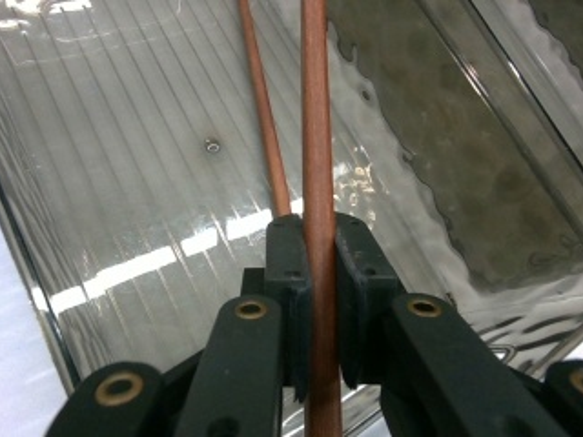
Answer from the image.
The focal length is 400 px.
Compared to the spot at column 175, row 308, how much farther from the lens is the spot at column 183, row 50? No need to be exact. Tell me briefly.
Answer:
That's about 0.04 m.
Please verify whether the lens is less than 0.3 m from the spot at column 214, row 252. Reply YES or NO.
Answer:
YES.
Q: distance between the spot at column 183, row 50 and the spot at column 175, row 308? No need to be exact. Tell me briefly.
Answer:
Roughly 0.13 m.
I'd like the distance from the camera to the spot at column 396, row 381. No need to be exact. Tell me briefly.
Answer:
Around 0.07 m.
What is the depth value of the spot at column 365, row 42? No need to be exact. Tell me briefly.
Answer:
Maybe 0.18 m.
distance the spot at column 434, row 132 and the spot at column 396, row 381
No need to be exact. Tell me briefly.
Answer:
Approximately 0.12 m.
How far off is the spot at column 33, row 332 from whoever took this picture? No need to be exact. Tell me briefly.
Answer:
Approximately 0.14 m.
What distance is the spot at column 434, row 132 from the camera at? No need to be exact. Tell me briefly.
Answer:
It's about 0.17 m away.
